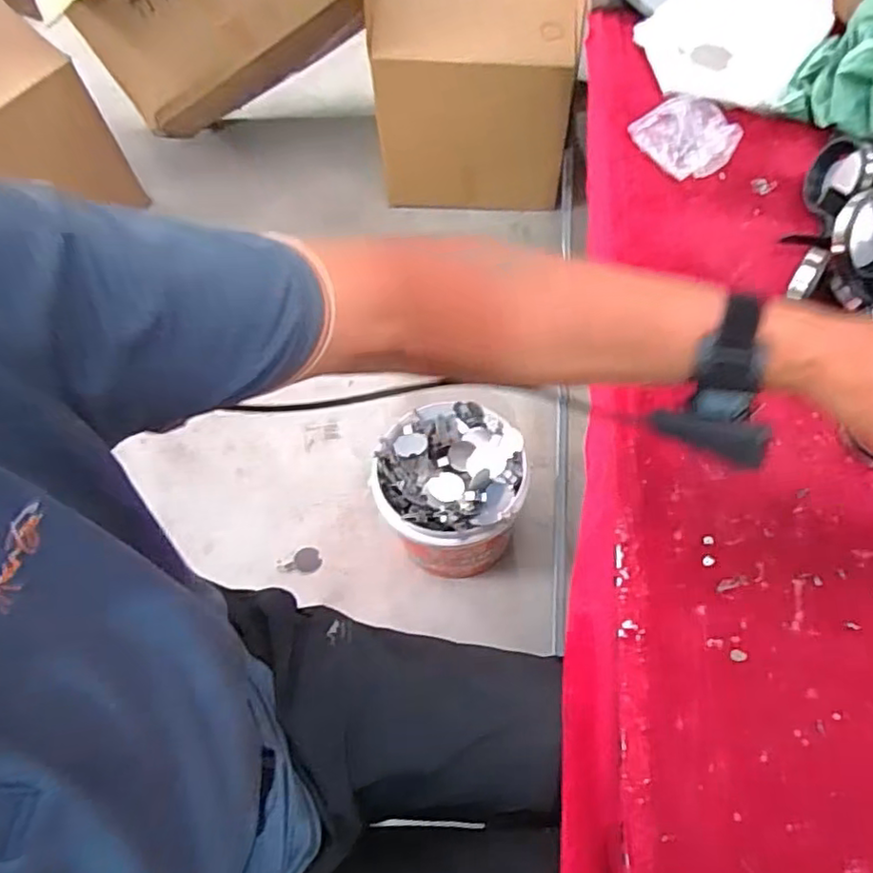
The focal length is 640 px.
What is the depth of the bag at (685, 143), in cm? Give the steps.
Opposite edges: (655, 107), (723, 168)
Real size ≈ 10.0 cm
Apparent size = sqrt((723 - 655)^2 + (168 - 107)^2) = 91 px
Depth = focal length * real size / apparent size = 640 * 10.0 / 91 = 70.3 cm
